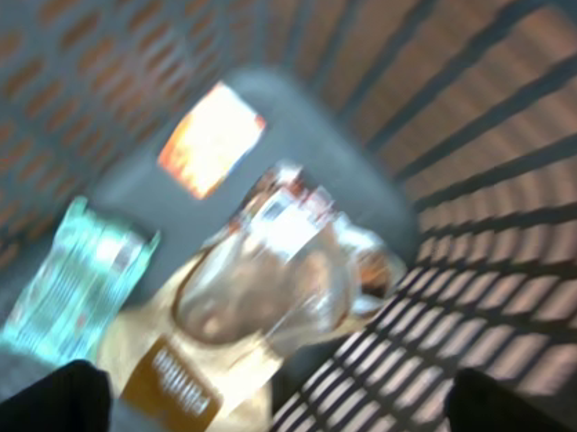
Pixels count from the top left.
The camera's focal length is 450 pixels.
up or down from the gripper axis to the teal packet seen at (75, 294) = Down.
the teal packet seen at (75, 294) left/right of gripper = Left.
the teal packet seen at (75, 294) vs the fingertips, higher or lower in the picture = Higher.
